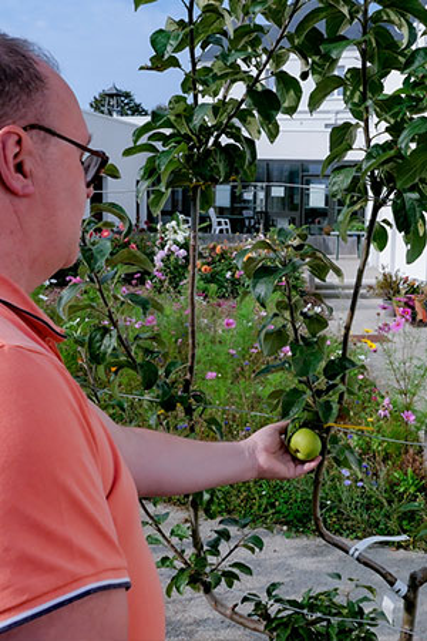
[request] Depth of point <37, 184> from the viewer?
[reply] 4.2 ft
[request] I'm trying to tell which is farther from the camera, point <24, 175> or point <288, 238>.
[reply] point <288, 238>
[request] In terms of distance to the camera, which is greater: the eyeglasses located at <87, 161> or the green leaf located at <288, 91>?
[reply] the green leaf
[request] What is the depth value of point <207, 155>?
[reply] 6.4 ft
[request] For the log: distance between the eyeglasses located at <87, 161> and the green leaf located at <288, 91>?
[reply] 2.2 ft
